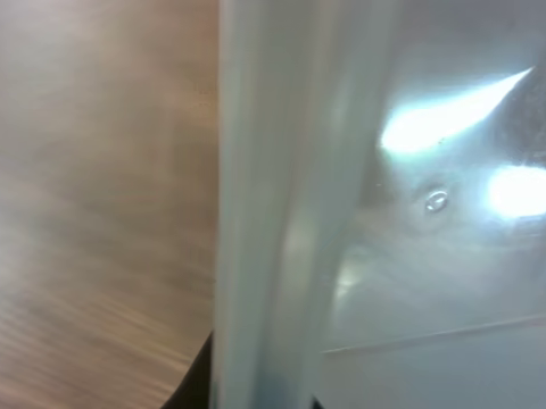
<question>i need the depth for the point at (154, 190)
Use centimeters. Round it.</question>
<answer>about 22 cm</answer>
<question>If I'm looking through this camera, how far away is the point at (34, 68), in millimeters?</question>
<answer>about 183 mm</answer>
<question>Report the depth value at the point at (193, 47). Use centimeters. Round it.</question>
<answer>about 20 cm</answer>
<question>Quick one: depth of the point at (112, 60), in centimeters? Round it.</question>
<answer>about 19 cm</answer>
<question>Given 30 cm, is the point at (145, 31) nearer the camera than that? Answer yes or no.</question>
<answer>yes</answer>
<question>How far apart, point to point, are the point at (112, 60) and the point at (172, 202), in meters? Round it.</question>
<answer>about 0.09 m</answer>
